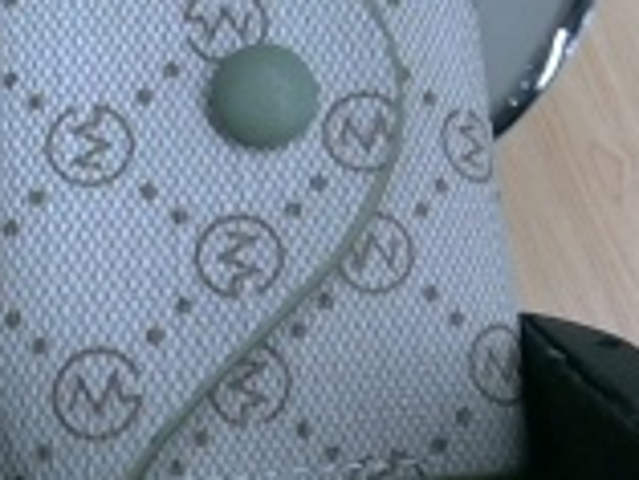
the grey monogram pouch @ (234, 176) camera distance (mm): 87
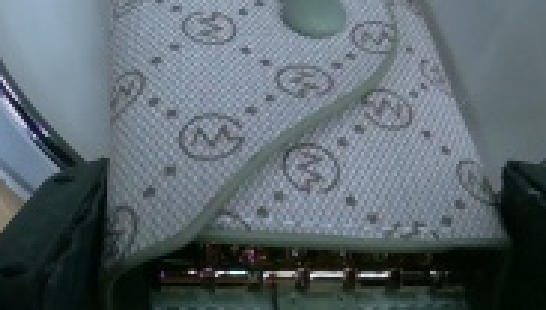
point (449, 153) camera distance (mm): 93
